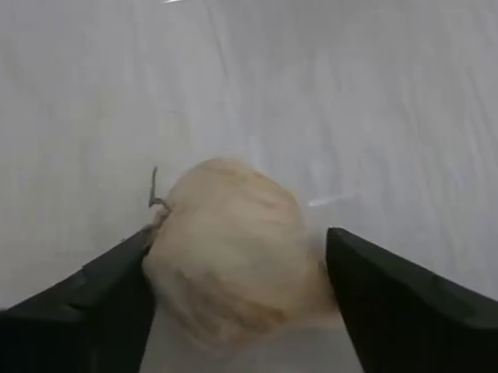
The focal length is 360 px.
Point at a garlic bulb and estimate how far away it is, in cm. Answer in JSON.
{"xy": [236, 272], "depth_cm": 7.8}
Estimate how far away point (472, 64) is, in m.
0.133
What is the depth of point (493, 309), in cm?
6.1
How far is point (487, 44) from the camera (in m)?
0.135
